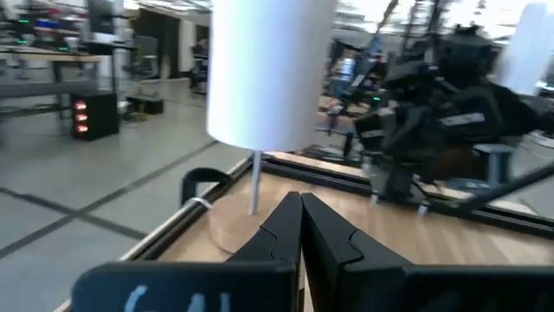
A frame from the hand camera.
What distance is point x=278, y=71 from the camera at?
Around 33.7 centimetres.
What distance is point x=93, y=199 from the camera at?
Around 214.5 centimetres.
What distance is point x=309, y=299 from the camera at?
Around 36.3 centimetres.
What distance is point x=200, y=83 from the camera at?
Around 582.4 centimetres.
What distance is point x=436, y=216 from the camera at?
Around 63.2 centimetres.
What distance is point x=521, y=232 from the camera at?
Around 60.8 centimetres.
